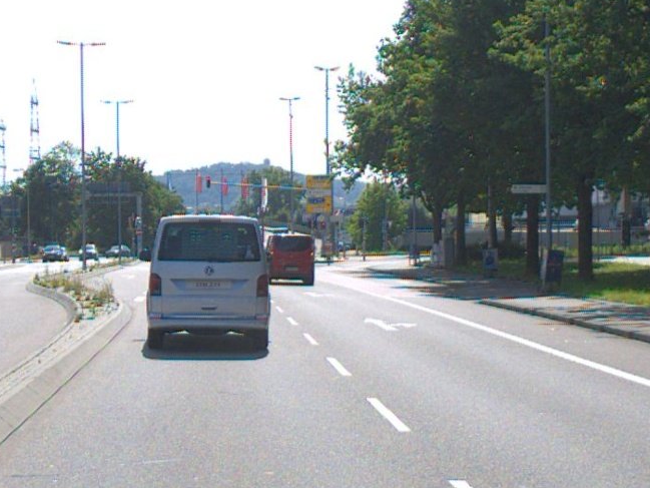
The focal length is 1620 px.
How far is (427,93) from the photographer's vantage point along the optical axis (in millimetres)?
59507

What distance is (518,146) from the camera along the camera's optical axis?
63458mm

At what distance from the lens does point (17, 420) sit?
1375 centimetres

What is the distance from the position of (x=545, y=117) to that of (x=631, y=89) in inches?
105

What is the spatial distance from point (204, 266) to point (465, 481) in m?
12.6

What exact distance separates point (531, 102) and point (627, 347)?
31.5 metres

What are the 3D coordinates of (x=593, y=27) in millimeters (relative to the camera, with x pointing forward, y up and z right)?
(41413, 5236, 6791)

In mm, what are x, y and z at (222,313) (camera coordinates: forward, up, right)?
(23270, -949, -1473)

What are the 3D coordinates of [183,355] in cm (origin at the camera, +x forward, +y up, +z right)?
(2309, -152, -203)

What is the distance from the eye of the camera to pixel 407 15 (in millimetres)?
68752

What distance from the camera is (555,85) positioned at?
165 ft

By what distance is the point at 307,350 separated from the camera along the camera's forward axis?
24.5m

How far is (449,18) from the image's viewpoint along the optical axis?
5774 cm

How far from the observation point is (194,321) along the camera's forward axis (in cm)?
2317

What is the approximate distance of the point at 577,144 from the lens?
49.5 metres
